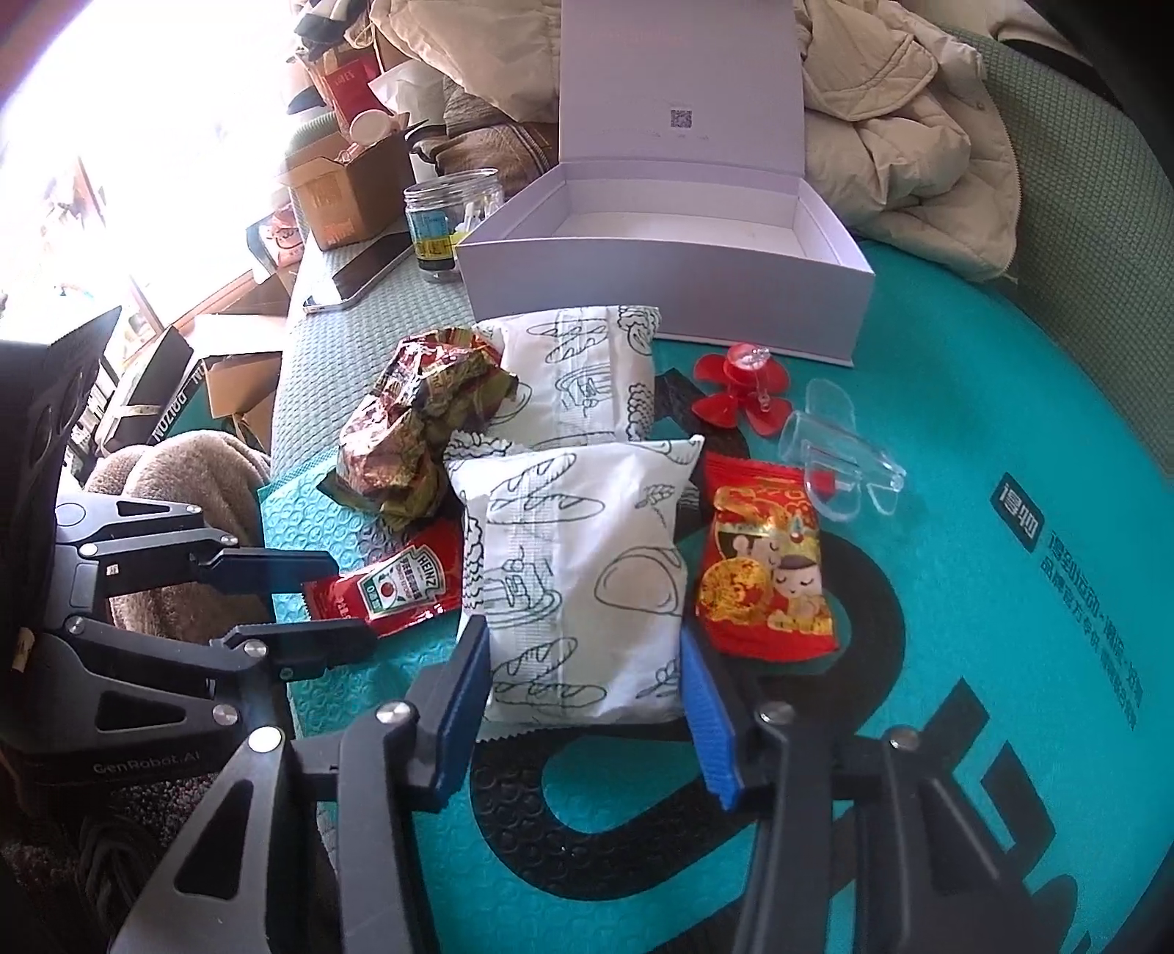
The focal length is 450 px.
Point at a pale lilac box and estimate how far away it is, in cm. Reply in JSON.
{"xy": [679, 200], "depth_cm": 33.5}
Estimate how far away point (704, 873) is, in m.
0.10
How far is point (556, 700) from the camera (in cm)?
10.9
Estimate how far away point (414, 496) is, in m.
0.15
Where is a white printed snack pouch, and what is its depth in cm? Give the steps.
Location: (572, 561)
Edge pixels: (574, 448), (598, 722)
Apparent size = sqrt((598 - 574)**2 + (722 - 448)**2) = 275 px
Physical size ~ 7.4 cm
Distance = focal length * physical size / apparent size = 450 * 7.4 / 275 = 12.1 cm
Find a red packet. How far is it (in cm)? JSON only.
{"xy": [409, 588], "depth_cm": 15.4}
